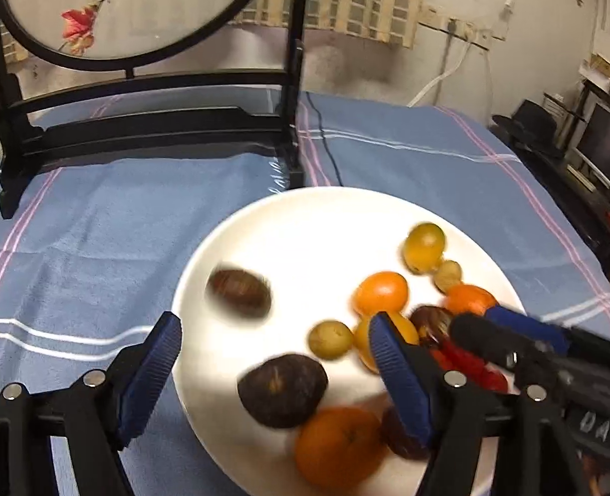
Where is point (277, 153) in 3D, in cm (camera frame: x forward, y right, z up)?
(34.8, -3.1, 11.0)

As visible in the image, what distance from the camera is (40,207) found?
23.2 centimetres

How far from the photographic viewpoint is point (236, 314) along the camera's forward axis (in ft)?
0.605

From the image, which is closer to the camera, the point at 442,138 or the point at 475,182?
the point at 475,182

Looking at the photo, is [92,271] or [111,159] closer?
[92,271]

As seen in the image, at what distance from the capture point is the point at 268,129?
316 millimetres

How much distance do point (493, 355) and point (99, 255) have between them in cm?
27.3

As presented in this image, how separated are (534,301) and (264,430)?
282 millimetres

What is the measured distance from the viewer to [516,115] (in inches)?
35.11

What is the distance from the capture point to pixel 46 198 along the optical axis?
0.243 meters

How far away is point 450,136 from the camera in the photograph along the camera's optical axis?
1.589 feet

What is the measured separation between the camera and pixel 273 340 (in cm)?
18.8

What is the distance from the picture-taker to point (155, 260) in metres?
0.223

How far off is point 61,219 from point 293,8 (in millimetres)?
304

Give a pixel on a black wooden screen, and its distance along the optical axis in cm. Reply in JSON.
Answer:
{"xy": [139, 129], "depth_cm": 28.0}

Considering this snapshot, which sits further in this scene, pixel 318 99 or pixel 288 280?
pixel 318 99

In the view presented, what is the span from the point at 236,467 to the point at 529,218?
43.7 centimetres

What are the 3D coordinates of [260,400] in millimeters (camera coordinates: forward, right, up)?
(135, -20, -74)
